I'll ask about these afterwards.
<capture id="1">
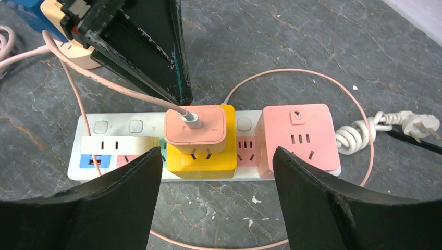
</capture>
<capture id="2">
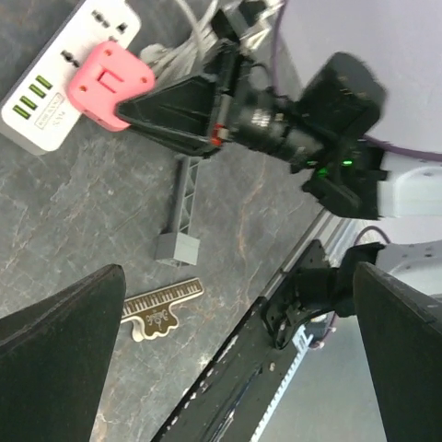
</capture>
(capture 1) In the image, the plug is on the right.
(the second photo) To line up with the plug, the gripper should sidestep left.
